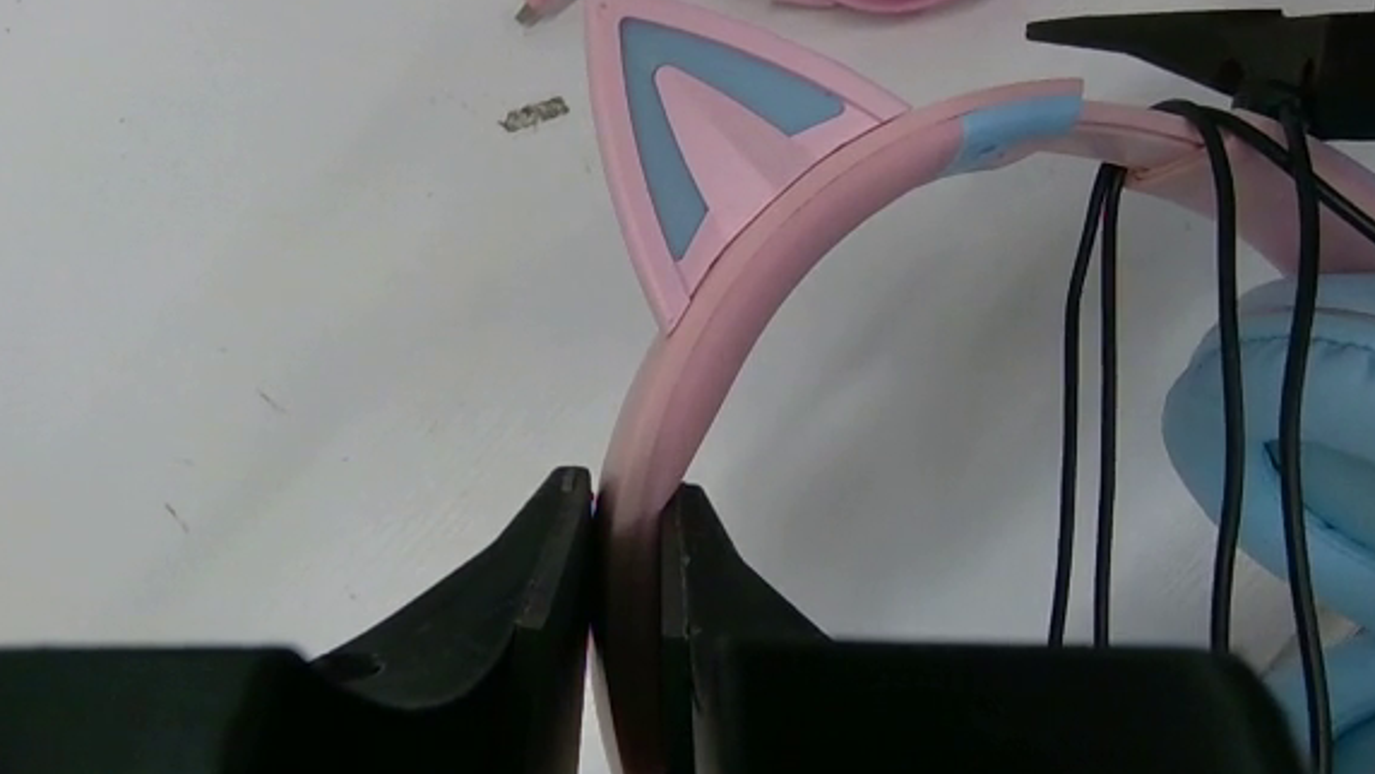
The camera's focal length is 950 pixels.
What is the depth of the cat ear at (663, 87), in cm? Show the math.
Physical size ≈ 3.9 cm
Endpoints: (589, 7), (771, 202)
Size in pixels = √((771 - 589)² + (202 - 7)²) = 267 px
Depth = focal length · physical size / size in pixels = 950 · 3.9 / 267 = 13.9 cm
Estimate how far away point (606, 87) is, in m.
0.137
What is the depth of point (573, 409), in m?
0.407
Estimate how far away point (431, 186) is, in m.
0.427
